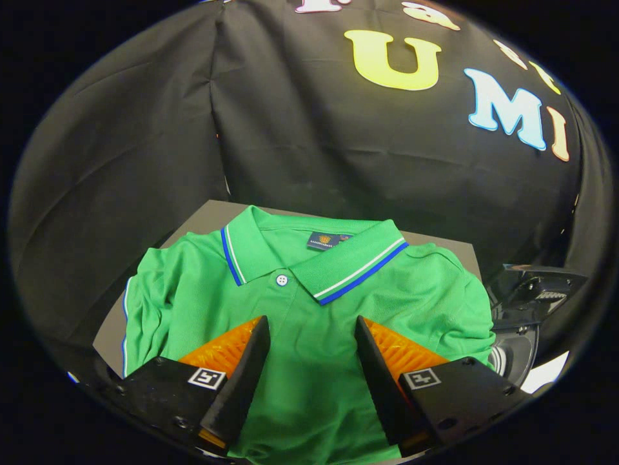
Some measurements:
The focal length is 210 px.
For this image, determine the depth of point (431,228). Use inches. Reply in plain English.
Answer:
The estimated depth of point (431,228) from the camera is 29.7 in.
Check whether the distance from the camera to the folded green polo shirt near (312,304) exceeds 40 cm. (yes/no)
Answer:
No
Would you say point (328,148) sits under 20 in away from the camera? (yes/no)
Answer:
No
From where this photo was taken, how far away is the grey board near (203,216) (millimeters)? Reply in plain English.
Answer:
The distance between the lens and the grey board near (203,216) is 292 mm.
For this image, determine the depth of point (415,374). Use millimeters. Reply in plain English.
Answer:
The depth of point (415,374) is 57 mm.
